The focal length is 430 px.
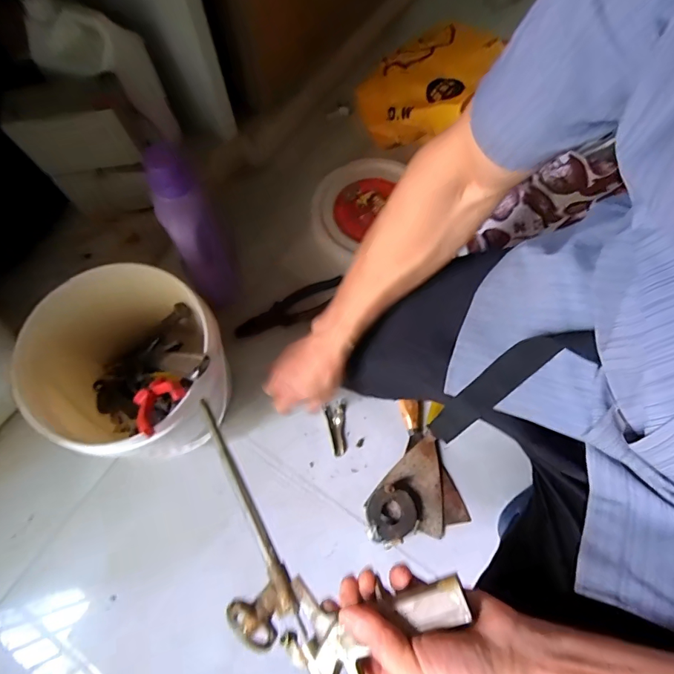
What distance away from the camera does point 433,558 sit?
0.603 meters

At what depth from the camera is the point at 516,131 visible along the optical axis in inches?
11.34

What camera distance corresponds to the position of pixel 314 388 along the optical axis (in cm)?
51.9

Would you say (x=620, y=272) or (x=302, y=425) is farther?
(x=302, y=425)

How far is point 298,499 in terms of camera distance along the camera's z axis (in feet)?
2.066

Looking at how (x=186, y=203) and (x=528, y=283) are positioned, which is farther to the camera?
(x=186, y=203)

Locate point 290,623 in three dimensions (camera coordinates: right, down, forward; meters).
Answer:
(-0.037, 0.230, 0.340)

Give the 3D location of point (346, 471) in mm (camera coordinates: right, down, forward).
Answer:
(14, 204, 646)

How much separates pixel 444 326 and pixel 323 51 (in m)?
0.587

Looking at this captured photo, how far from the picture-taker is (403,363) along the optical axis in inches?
20.65

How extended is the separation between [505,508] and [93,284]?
63.2cm

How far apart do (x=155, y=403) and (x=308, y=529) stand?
0.285m

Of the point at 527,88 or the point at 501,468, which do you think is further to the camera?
the point at 501,468

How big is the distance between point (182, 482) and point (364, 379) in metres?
0.308

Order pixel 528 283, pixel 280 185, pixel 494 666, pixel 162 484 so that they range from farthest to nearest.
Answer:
pixel 280 185 → pixel 162 484 → pixel 528 283 → pixel 494 666

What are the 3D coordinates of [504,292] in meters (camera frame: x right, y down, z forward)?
(0.170, -0.045, 0.442)

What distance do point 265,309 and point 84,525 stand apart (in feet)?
1.368

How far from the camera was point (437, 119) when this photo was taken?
61.5 centimetres

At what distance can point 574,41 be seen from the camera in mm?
236

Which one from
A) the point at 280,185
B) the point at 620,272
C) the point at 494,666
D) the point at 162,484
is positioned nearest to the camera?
the point at 494,666

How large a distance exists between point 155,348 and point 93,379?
0.320 ft

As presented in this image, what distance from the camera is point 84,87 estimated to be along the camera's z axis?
1.767 feet

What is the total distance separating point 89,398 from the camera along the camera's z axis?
61.1 cm
